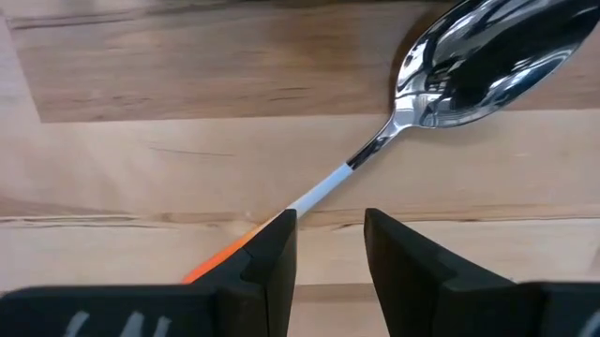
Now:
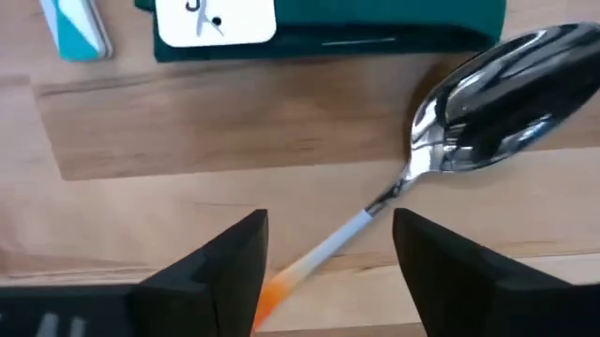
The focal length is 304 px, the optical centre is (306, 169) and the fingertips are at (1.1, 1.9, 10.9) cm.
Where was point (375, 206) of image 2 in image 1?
[357, 160]
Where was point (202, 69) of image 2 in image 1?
[186, 8]
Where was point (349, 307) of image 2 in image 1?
[328, 265]
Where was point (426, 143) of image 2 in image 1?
[410, 92]
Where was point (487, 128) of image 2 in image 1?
[474, 76]
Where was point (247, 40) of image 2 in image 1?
out of view
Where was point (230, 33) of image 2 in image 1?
out of view
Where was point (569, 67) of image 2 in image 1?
[559, 8]
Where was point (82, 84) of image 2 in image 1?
[59, 19]
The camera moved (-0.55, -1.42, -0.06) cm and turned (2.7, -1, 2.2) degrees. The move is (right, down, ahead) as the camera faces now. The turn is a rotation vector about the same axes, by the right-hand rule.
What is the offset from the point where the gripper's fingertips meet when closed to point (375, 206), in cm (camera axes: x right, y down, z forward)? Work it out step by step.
In image 1: (357, 160)
Lens distortion: small
With the camera's turn undone = (357, 160) rotated by (-2.7, 1, -2.2) degrees = (362, 172)
Shift in y = 172 - 206 = -34 px
Pixels from centre = 172 - 169 = 3 px
Depth = (focal length * move down - pixels from centre * move ahead) / shift = (304 * (-1.42) - 3 * (-0.06)) / (-34) = (-431.68 - (-0.18)) / (-34) = -431.5 / (-34) = 12.7 cm
Right of the camera = (x - centre x) * depth / focal length = (375 - 306) * 12.7 / 304 = 2.9 cm
Down from the camera = (y - centre y) * depth / focal length = (206 - 169) * 12.7 / 304 = 1.5 cm
Offset = (right, down, depth) - fingertips = (2.9, 1.5, 12.7) - (1.1, 1.9, 10.9) = (1.8, -0.4, 1.8) cm
Between the fingers? no
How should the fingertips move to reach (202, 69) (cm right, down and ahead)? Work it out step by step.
In image 1: (186, 8)
Lens distortion: small
With the camera's turn undone = (186, 8) rotated by (-2.7, 1, -2.2) degrees = (189, 31)
Shift in y = 31 - 69 = -38 px
Pixels from centre = 31 - 169 = -138 px
Depth = (focal length * move down - pixels from centre * move ahead) / shift = (304 * (-1.42) - (-138) * (-0.06)) / (-38) = (-431.68 - 8.28) / (-38) = -439.96 / (-38) = 11.6 cm
Right of the camera = (x - centre x) * depth / focal length = (202 - 306) * 11.6 / 304 = -4.0 cm
Down from the camera = (y - centre y) * depth / focal length = (69 - 169) * 11.6 / 304 = -3.8 cm
Offset = (right, down, depth) - fingertips = (-4.0, -3.8, 11.6) - (1.1, 1.9, 10.9) = (-5.1, -5.7, 0.7) cm
Between the fingers? no
